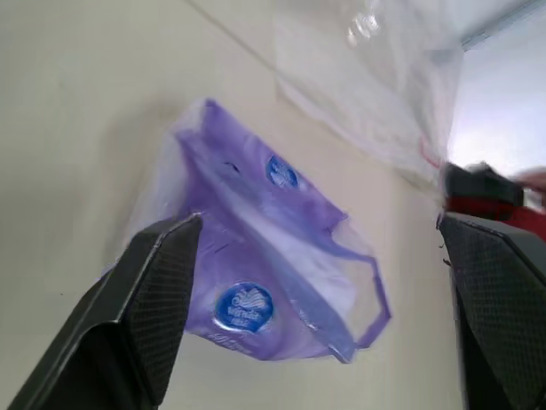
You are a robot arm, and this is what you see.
The distance from the camera to the spot at x=101, y=219 is 148 millimeters.
The vector from the spot at x=101, y=219 to the spot at x=473, y=263 has a length of 137 millimeters.
The distance from the camera to the spot at x=151, y=393 is 67 millimeters.
Of the spot at x=157, y=362 and the spot at x=466, y=244, the camera is closer to the spot at x=157, y=362.
The distance between the lens and the spot at x=473, y=263 is 85 millimeters.
Along the camera's viewing axis, the spot at x=131, y=392 is 63 millimeters out.
